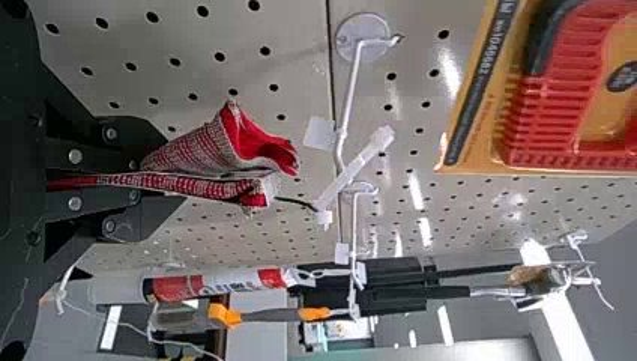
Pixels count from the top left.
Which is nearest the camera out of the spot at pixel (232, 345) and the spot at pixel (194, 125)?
The spot at pixel (194, 125)
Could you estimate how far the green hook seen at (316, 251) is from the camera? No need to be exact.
I'd need a view that shows the green hook, and this one doesn't.
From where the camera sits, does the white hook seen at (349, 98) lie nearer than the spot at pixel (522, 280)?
Yes
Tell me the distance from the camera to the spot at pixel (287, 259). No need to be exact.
20 inches
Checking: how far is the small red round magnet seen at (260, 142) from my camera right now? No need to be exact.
I don't see the small red round magnet anywhere in the frame.
